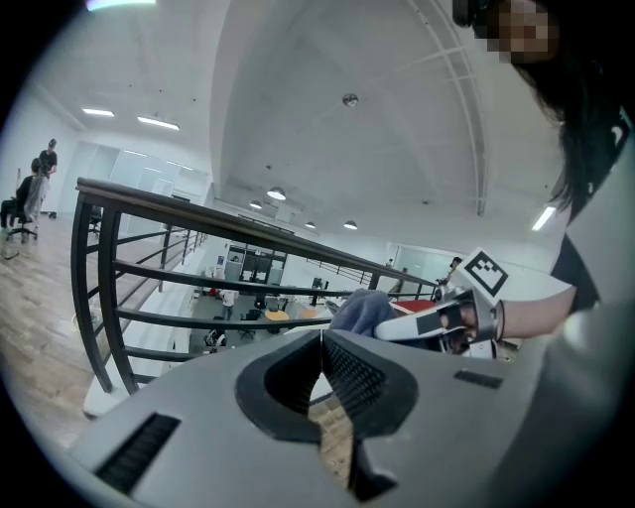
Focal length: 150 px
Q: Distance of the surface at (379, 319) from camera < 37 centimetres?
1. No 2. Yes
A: 2
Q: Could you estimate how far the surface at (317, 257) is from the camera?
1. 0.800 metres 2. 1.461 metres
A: 1
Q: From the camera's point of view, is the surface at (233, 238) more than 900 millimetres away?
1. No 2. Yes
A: 1
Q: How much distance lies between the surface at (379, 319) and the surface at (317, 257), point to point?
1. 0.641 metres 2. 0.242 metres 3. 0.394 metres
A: 1
